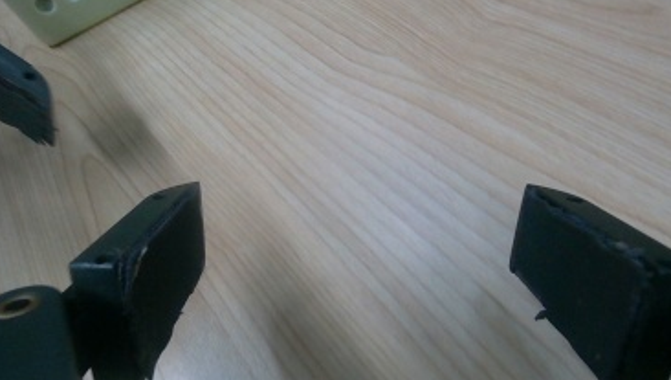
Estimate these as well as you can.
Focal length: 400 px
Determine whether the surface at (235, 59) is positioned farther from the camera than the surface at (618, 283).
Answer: yes
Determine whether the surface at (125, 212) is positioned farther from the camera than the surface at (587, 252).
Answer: yes
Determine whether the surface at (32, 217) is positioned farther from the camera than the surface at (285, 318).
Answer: yes
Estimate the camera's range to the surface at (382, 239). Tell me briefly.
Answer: The surface at (382, 239) lies at roughly 0.131 m from the camera.
